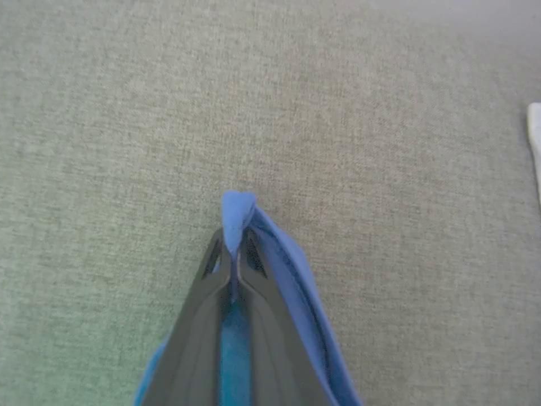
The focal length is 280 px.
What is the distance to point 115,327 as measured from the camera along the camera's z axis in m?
0.10

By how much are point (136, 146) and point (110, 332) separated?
7.9 cm

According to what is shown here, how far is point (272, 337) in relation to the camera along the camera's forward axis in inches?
2.45

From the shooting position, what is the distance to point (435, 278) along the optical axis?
13.3 centimetres

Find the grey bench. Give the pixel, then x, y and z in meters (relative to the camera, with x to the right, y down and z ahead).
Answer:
[54, 141], at (-0.098, -0.028, 0.115)

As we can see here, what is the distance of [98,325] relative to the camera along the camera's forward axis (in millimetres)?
104

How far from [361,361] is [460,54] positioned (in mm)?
179

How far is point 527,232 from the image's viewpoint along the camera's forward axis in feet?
0.48

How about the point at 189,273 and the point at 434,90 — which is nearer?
the point at 189,273

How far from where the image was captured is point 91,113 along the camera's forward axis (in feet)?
0.40

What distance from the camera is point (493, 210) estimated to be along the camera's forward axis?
0.15 metres

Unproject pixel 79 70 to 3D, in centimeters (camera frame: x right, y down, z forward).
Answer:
(-9.3, -6.5, 12.4)

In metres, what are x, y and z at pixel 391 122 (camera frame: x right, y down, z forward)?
(0.063, -0.042, 0.149)

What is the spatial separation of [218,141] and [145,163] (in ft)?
0.11

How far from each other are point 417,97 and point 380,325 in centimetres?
11.9

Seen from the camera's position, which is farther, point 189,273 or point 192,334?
point 189,273

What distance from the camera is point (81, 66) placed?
125 mm
